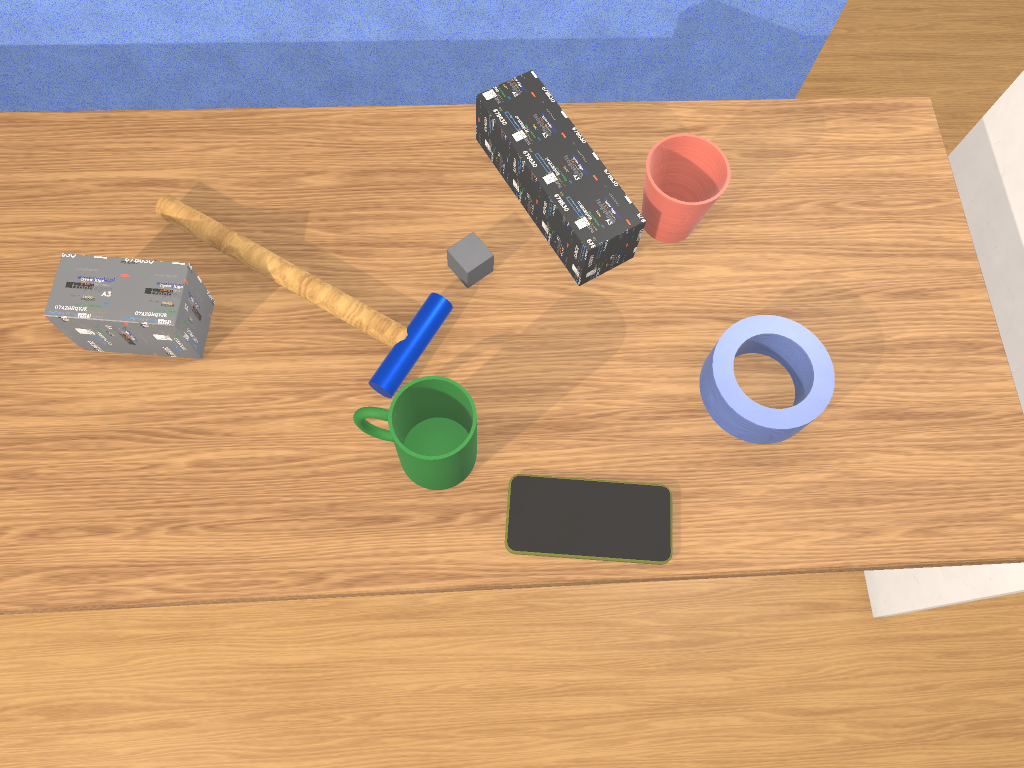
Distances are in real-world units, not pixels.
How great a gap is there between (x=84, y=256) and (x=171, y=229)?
0.382ft

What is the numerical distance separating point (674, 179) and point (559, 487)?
1.144 feet

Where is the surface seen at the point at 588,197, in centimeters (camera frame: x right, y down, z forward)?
(7.4, -18.1, 78.4)

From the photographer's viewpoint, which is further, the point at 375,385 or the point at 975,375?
the point at 975,375

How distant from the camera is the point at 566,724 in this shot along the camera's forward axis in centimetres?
123.7

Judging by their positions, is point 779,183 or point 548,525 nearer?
point 548,525

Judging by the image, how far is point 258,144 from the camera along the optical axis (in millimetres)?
875

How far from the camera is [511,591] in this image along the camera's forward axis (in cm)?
130.4

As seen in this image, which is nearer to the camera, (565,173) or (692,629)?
(565,173)

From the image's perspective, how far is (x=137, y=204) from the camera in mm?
843

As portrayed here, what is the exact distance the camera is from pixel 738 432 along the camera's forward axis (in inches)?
30.15

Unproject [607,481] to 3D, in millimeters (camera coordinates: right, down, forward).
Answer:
(89, 91, 749)

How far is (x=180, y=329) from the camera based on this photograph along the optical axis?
0.726 metres

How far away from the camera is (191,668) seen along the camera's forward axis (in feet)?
4.079

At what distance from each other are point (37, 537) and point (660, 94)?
1076mm

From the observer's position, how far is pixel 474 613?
129.0cm

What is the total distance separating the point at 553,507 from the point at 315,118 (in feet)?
1.650
